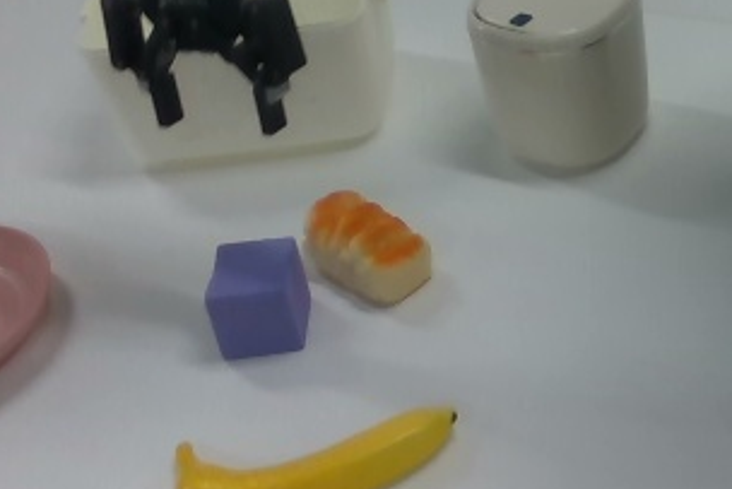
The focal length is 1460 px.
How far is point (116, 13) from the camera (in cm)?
102.9
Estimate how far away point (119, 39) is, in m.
1.038
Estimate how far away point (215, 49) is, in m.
0.998
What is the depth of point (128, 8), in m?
1.033
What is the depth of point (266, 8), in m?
0.977
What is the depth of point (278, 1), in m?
0.988
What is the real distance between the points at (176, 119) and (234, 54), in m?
0.106
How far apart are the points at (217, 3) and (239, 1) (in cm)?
1.5
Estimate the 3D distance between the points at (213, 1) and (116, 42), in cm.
9.9
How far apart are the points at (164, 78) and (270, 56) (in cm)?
11.5
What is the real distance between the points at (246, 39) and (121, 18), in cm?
9.2
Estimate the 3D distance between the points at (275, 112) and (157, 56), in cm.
9.4
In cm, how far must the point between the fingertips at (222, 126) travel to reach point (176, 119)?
4.4
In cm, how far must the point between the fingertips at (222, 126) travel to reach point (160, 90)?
5.2
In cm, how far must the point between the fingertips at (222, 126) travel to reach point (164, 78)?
5.6
